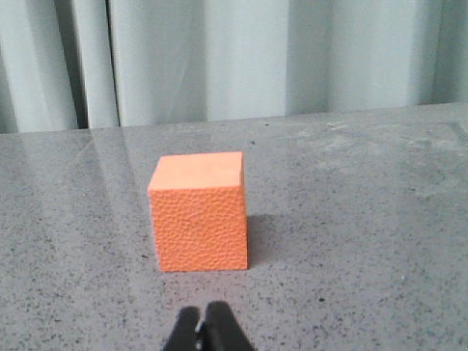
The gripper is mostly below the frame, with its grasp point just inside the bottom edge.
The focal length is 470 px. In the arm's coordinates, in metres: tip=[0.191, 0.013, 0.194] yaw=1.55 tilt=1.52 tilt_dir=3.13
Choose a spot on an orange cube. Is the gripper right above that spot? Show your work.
Orange cube: pixel (196, 190)
Where the gripper would land: below the picture
Error right in the picture ≈ -0.011 m
Error up in the picture ≈ 0.172 m
Picture right, in the arm's axes = (cos(yaw), sin(yaw)) = (cos(1.55), sin(1.55)) = (0.021, 1.000)
Picture up, in the arm's axes = (-sin(yaw), cos(yaw)) = (-1.000, 0.021)
Move = error right × picture right + error up × picture up = -0.011 × (0.021, 1.000) + 0.172 × (-1.000, 0.021) = (-0.172, -0.007) m
New position = tip + move = (0.191, 0.013) + (-0.172, -0.007) = (0.019, 0.006) m
Length of the move = √((-0.172)² + (-0.007)²) = 0.172 m
Lined up (within 0.02 m)? 0.172 ≥ 0.02, so no
